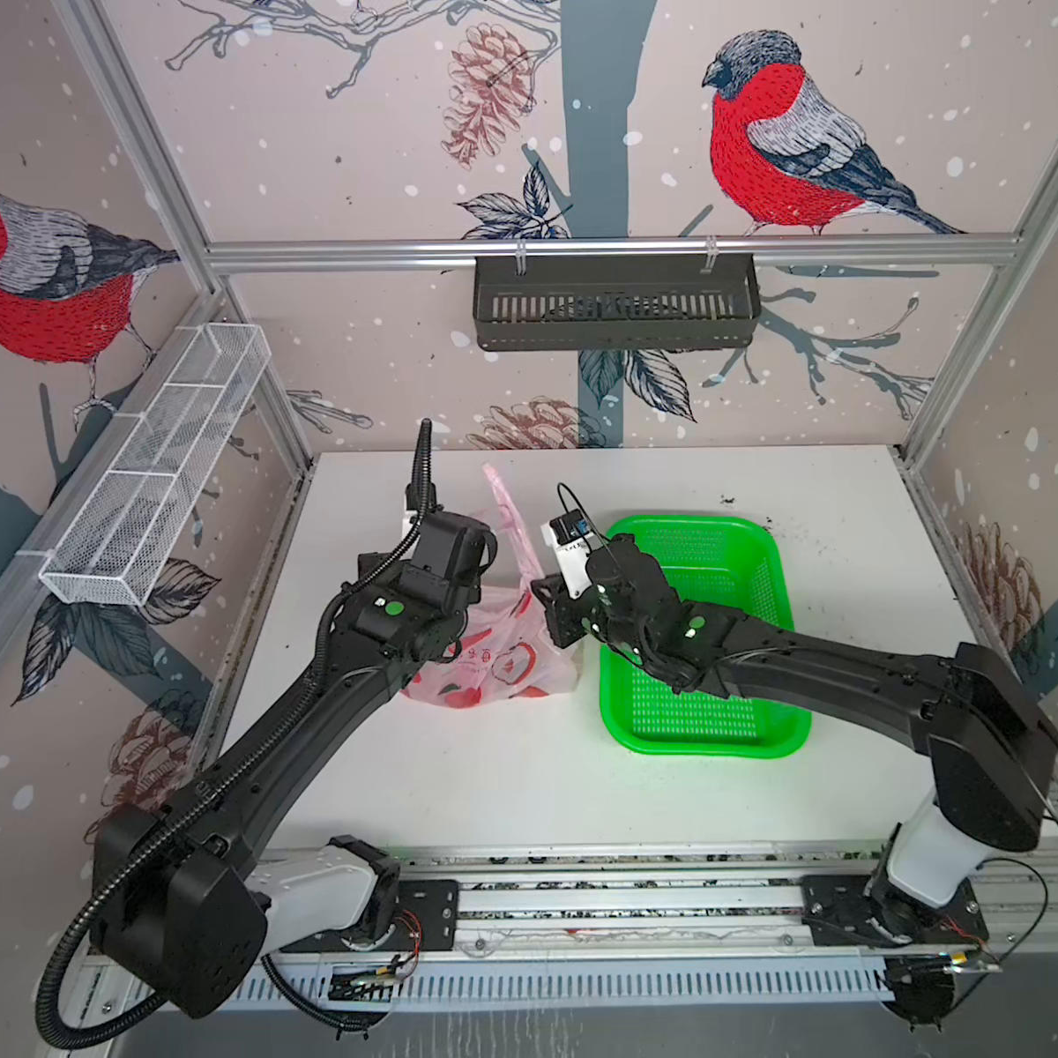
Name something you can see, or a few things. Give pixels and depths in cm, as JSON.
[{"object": "white wire mesh shelf", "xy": [155, 460], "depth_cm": 81.0}]
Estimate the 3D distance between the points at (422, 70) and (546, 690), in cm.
83.2
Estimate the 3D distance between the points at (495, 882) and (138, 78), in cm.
108.6
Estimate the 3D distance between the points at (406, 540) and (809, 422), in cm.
90.9
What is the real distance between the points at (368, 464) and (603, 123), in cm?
74.0
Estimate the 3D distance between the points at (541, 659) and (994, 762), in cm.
54.6
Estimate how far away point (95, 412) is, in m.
0.774
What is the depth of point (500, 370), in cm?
115.3
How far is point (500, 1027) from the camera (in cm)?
67.7
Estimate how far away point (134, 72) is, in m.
0.793
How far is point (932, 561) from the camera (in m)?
1.092
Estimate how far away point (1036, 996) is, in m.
0.699
